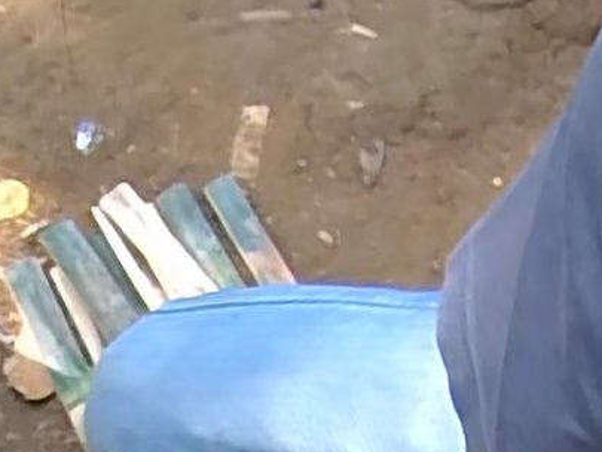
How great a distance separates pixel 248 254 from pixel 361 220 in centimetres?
11.0

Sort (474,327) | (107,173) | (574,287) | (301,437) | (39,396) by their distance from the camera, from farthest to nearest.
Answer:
(107,173) → (39,396) → (301,437) → (474,327) → (574,287)

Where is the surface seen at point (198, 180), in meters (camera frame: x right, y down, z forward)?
(-0.096, -0.042, 0.967)

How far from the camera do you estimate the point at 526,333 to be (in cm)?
33.8

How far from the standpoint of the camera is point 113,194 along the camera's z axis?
92.6cm

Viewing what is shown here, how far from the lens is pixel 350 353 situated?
62.0 cm

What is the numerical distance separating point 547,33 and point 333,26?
213 mm

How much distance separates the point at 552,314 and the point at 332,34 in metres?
0.72

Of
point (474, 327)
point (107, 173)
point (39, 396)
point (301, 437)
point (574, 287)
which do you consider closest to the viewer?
point (574, 287)

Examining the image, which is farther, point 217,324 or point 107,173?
point 107,173

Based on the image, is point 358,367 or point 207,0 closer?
point 358,367

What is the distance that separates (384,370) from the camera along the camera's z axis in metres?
0.60

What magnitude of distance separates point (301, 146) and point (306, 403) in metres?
0.42

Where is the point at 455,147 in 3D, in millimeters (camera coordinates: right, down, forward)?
(149, -75, 1001)

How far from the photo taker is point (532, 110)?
1.01m

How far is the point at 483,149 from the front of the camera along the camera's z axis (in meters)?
1.00

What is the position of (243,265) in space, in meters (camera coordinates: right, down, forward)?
(-0.053, 0.036, 0.942)

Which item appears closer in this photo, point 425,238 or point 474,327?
point 474,327

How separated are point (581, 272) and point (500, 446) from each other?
0.247 feet

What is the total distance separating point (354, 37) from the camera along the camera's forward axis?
1.01m

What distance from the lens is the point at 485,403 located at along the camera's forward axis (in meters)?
0.36

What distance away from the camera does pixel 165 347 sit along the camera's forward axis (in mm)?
661

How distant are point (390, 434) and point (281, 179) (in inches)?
16.91
